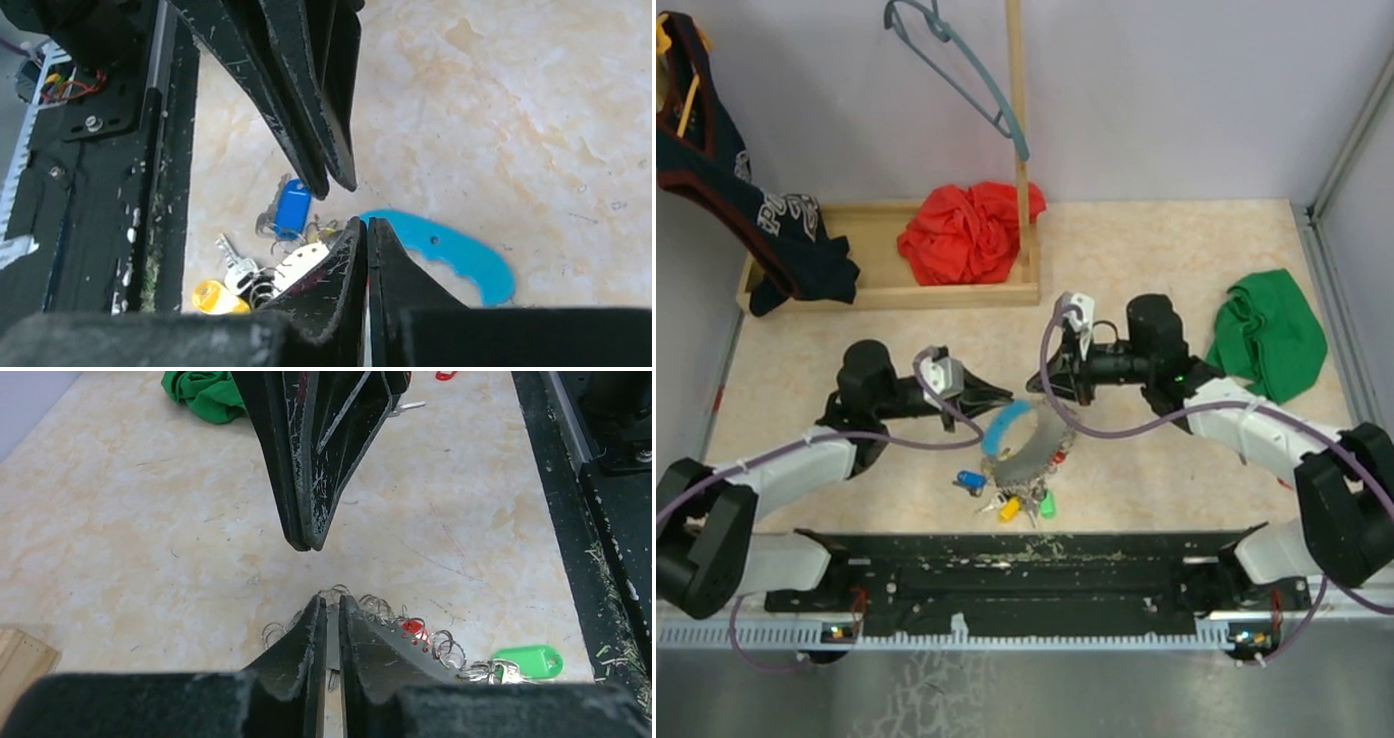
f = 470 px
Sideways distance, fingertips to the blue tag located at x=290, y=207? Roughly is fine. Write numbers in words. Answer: left by sixty-five millimetres
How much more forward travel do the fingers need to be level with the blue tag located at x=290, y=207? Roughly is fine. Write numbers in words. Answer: one hundred twenty-one millimetres
